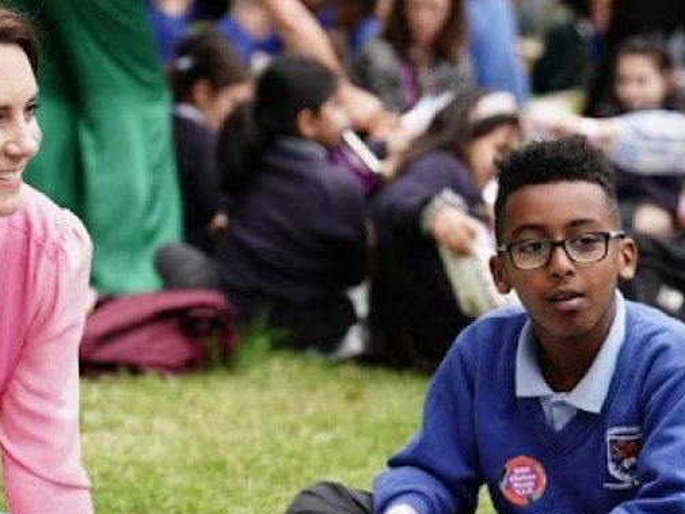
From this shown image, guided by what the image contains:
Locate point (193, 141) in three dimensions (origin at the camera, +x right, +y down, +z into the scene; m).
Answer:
(-0.53, -0.41, 7.05)

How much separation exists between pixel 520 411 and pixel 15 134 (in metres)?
1.04

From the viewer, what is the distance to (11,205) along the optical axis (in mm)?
2876

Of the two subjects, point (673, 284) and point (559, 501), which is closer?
point (559, 501)

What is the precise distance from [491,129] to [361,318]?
79cm

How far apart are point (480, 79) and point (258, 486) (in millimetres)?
4870

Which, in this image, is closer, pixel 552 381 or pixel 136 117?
pixel 552 381

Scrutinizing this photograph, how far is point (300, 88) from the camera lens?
632 cm

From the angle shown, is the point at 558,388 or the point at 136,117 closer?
the point at 558,388

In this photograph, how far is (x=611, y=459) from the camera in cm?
331

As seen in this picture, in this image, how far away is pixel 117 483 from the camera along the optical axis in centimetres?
465

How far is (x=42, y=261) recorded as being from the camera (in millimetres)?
2979

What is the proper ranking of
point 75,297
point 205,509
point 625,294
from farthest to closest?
1. point 625,294
2. point 205,509
3. point 75,297

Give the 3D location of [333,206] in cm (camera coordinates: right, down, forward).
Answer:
(-3, -16, 631)

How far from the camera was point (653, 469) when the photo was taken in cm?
323

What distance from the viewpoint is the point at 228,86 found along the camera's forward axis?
7.61m

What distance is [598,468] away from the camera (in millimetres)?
3329

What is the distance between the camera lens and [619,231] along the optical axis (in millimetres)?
3415

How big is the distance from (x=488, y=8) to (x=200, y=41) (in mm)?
2222

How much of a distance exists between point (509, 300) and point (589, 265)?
2257 millimetres

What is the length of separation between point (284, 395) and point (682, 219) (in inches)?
74.5

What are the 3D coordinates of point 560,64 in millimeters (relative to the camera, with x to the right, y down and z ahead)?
(1381, -1218, 12509)

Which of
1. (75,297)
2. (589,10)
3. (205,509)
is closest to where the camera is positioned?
(75,297)
